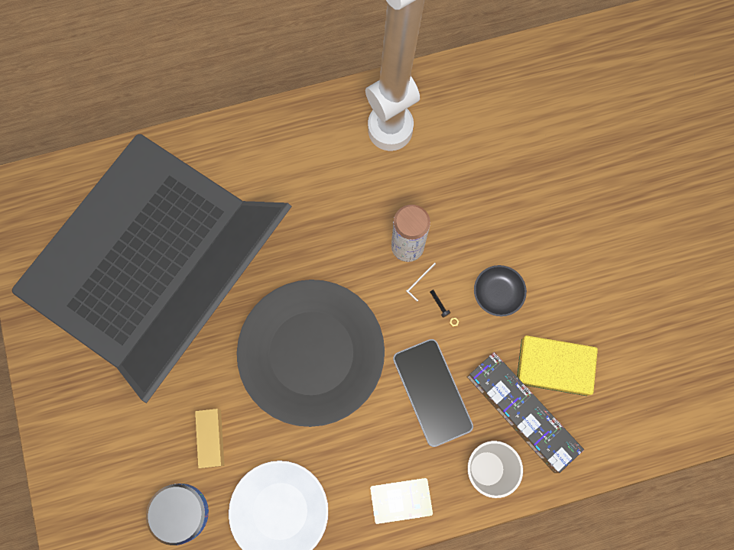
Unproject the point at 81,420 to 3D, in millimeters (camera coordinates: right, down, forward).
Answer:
(-436, 222, 1159)

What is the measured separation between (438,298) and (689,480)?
1247 millimetres

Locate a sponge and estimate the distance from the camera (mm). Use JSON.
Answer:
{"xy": [557, 365], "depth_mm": 1148}

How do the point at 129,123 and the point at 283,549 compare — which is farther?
the point at 129,123

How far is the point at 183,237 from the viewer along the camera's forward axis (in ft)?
3.985

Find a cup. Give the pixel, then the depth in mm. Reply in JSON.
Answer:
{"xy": [495, 469], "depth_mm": 1136}

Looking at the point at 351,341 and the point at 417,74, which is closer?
the point at 351,341

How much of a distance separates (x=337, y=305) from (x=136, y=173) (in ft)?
1.305

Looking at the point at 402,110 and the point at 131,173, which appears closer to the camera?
the point at 402,110

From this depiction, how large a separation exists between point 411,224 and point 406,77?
206mm

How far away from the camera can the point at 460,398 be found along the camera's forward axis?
3.796 feet

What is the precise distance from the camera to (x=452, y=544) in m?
2.005

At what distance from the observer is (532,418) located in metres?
1.119

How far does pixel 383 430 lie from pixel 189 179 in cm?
51.0

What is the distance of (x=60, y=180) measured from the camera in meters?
1.252

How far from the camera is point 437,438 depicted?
114.2 centimetres

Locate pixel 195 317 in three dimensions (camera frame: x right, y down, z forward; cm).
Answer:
(-23.4, 5.8, 103.7)

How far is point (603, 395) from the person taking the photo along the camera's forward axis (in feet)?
3.823

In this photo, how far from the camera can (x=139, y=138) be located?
1.257 metres
